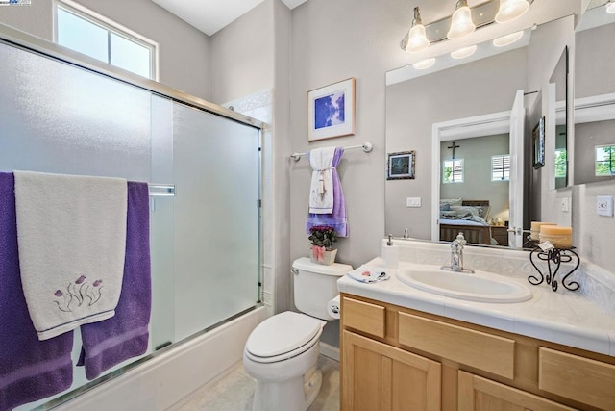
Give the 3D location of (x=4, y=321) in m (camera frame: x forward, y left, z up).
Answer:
(0.83, 1.04, -0.39)

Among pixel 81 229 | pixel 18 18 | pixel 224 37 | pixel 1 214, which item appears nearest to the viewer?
pixel 1 214

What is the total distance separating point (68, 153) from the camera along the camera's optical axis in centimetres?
106

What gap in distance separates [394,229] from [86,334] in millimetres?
1587

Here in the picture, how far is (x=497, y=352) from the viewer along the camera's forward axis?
2.63 ft

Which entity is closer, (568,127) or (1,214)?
(1,214)

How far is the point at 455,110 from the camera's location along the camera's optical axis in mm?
1336

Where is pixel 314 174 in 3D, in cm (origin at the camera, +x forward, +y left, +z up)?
(174, -5, 22)

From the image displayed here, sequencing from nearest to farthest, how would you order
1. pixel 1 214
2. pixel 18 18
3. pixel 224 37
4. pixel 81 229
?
1. pixel 1 214
2. pixel 81 229
3. pixel 18 18
4. pixel 224 37

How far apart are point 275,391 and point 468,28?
2.08 meters

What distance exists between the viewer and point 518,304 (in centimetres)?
86

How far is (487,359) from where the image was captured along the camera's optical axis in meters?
0.82

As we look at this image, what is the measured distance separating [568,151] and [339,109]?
1203 millimetres

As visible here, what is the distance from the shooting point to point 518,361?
0.78 meters

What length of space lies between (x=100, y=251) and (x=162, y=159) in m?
0.58

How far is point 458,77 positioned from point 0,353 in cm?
227

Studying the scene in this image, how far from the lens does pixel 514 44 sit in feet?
3.88

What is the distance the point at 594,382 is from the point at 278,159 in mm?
1806

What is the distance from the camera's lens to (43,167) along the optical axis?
3.25 ft

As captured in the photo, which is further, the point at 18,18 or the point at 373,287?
the point at 18,18

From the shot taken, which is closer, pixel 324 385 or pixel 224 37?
pixel 324 385

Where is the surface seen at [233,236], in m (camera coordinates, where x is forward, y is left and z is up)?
(1.78, 0.54, -0.22)

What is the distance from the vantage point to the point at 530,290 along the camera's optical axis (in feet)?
3.29
